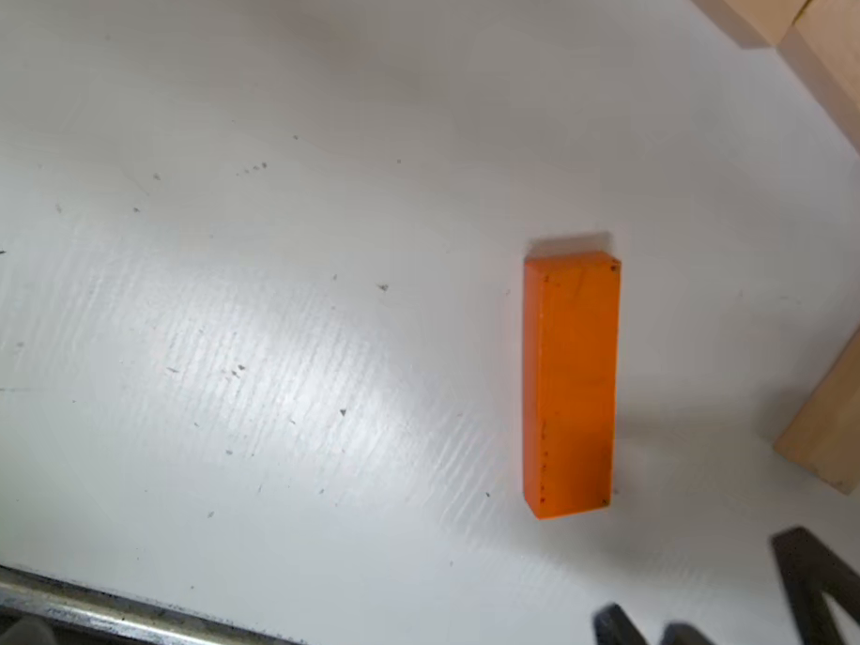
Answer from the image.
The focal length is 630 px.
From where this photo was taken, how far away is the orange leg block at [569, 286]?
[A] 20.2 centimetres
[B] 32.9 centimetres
[A] 20.2 centimetres
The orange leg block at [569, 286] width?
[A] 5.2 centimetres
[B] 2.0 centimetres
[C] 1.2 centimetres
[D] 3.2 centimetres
[D] 3.2 centimetres
